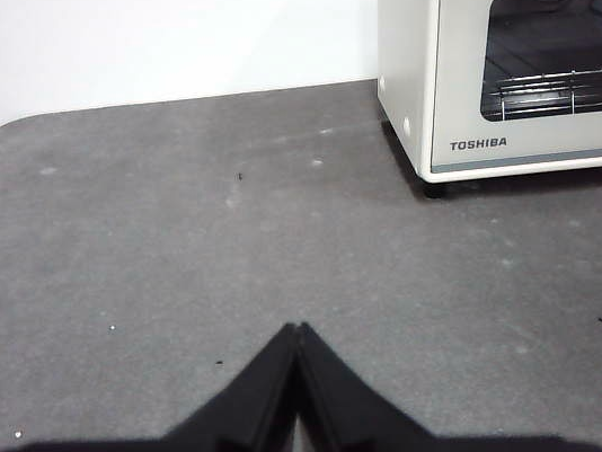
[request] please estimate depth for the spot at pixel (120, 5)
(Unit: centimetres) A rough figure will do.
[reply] About 64cm.
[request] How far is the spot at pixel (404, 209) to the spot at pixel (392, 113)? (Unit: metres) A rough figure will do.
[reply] About 0.12m.
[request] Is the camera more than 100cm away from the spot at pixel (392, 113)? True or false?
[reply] False.
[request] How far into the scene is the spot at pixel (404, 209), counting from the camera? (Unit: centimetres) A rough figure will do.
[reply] About 41cm.
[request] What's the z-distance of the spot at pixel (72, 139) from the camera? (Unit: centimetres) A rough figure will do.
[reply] About 62cm.
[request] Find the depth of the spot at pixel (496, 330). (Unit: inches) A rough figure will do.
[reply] About 11in.
